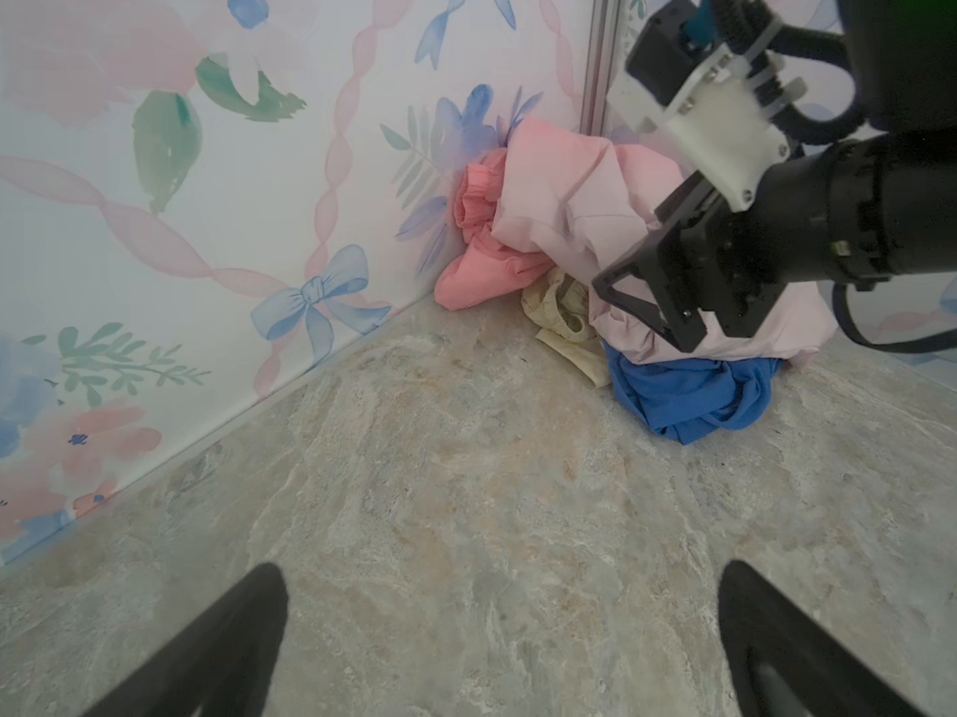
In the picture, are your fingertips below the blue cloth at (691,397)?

yes

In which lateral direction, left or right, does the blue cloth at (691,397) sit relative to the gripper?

right

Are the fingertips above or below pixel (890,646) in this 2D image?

above

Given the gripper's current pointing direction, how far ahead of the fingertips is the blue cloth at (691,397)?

30.2 cm

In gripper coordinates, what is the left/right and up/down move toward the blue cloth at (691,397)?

19.2 cm right / 16.9 cm down

